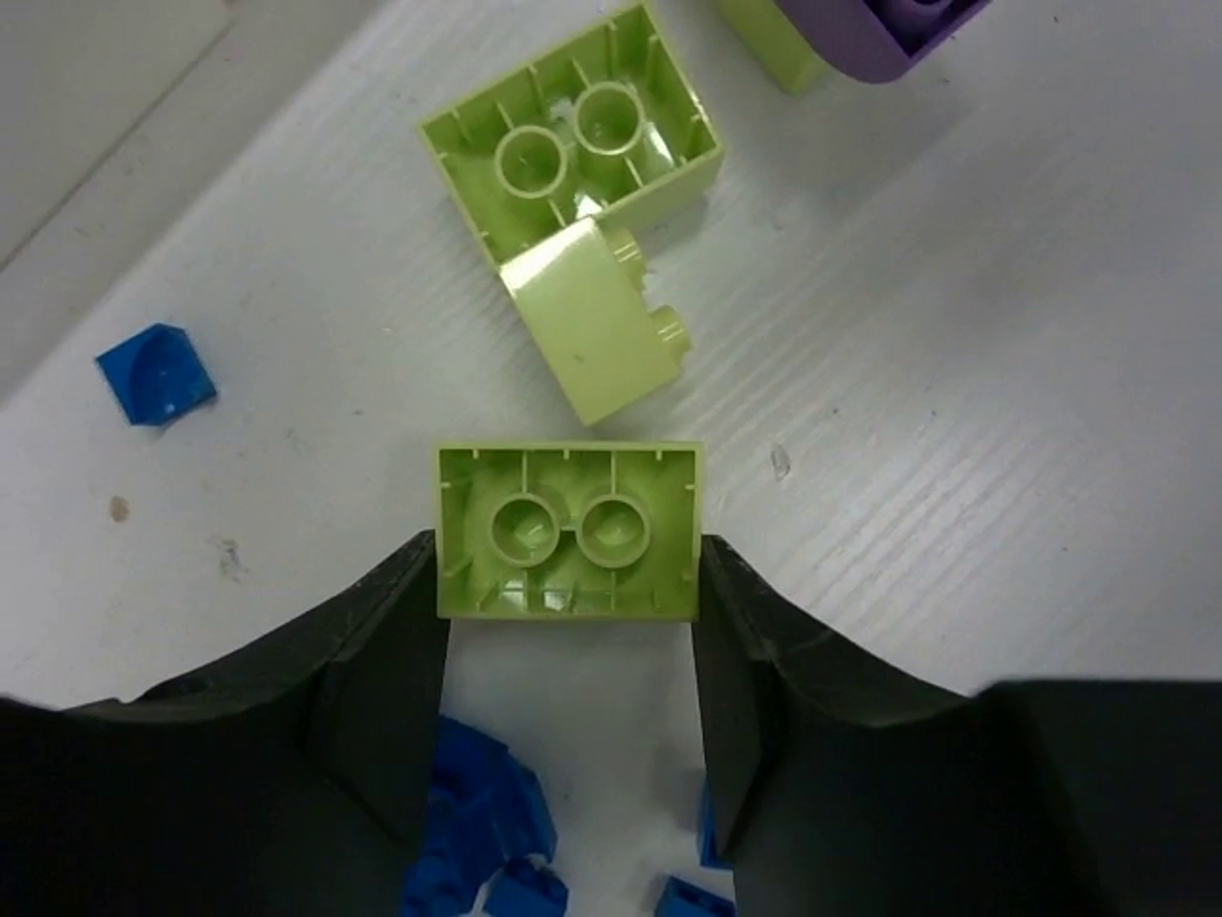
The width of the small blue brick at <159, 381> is 1.7 cm.
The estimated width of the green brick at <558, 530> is 3.2 cm.
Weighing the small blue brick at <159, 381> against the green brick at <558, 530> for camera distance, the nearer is the green brick.
